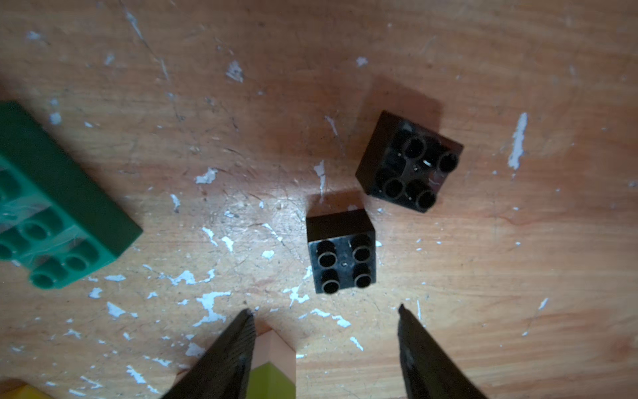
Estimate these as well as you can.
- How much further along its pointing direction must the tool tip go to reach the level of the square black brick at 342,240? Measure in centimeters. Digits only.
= 2.0
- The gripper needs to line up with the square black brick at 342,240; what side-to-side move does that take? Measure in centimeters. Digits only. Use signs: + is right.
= +0.9
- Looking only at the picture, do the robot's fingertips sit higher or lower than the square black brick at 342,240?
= lower
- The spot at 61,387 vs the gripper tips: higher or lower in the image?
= lower
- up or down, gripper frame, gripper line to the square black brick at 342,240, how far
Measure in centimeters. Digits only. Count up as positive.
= +2.4
